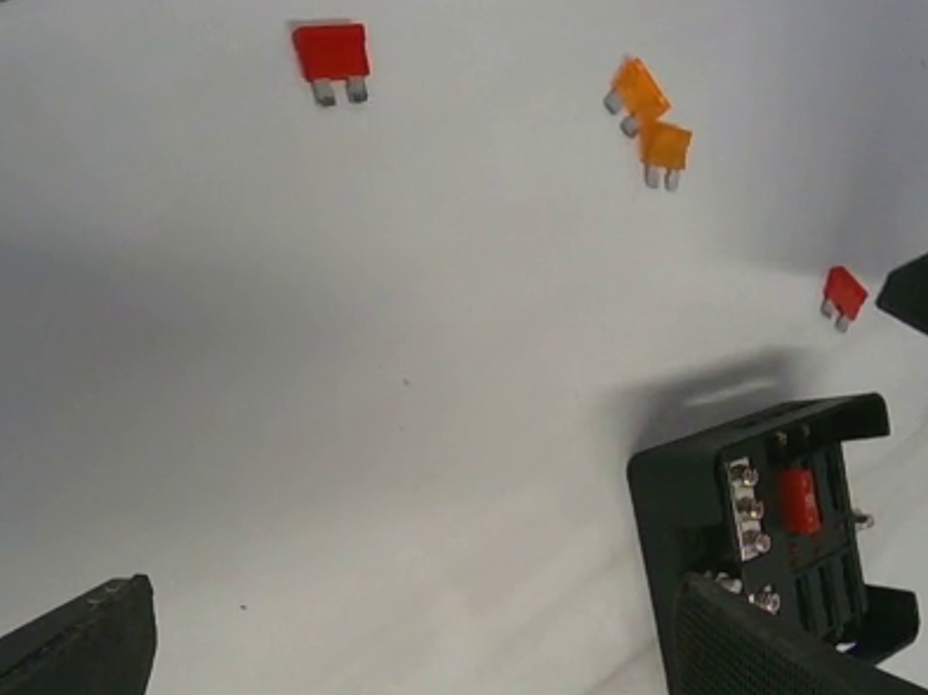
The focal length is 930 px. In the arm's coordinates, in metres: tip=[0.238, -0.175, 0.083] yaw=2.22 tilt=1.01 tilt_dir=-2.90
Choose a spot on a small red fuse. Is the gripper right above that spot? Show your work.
Small red fuse: pixel (330, 48)
Where the gripper would land: (211, 560)
Error right in the picture ≈ 0.029 m
Error up in the picture ≈ 0.126 m
Picture right, in the arm's axes = (cos(yaw), sin(yaw)) = (cos(2.22), sin(2.22)) = (-0.605, 0.797)
Picture up, in the arm's axes = (-sin(yaw), cos(yaw)) = (-0.797, -0.605)
Move = error right * picture right + error up * picture up = 0.029 * (-0.605, 0.797) + 0.126 * (-0.797, -0.605) = (-0.118, -0.053) m
Target = tip + move = (0.238, -0.175) + (-0.118, -0.053) = (0.120, -0.228) m
Length of the move = sqrt((-0.118)^2 + (-0.053)^2) = 0.129 m
Lined up (within 0.02 m)? 0.129 >= 0.02, so no
